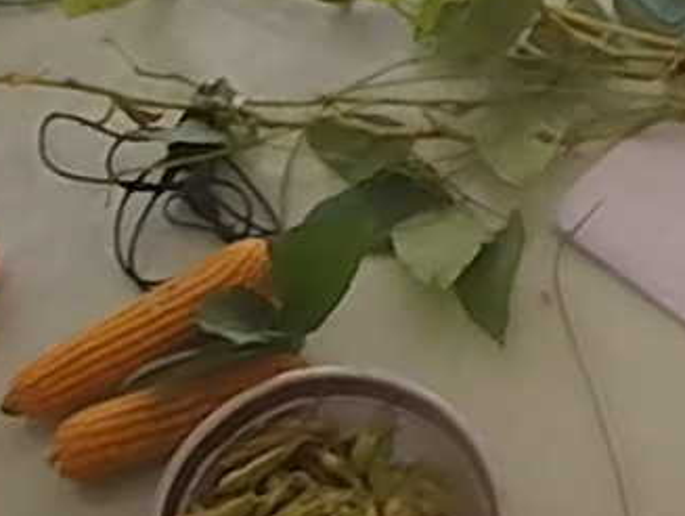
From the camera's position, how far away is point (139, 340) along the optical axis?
2.579 ft

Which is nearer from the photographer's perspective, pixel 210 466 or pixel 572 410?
pixel 210 466

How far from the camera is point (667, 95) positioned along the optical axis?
0.862 m

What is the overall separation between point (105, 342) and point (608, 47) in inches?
16.02

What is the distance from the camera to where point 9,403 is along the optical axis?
77.4 cm

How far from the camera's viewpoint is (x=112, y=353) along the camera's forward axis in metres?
0.783

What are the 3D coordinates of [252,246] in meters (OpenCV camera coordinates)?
(-0.058, -0.007, 0.803)

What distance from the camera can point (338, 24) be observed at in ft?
3.147

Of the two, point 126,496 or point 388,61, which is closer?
point 126,496

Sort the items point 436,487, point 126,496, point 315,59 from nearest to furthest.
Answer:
point 436,487
point 126,496
point 315,59

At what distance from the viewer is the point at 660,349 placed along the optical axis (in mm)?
791

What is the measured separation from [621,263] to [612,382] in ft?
0.289

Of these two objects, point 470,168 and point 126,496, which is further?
point 470,168

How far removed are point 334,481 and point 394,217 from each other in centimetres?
22.4

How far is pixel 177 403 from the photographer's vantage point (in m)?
0.760

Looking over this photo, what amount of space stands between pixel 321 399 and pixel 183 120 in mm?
246

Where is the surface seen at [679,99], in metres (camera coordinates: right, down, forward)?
(0.234, -0.110, 0.861)

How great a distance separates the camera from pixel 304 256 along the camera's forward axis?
0.765 meters

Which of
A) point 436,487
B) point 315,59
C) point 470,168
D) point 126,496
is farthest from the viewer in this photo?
point 315,59

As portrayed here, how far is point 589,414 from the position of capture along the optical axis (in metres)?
0.769

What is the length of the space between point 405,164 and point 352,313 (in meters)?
0.115

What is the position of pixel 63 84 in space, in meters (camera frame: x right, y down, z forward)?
(-0.195, -0.121, 0.889)

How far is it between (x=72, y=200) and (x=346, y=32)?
24.1 centimetres
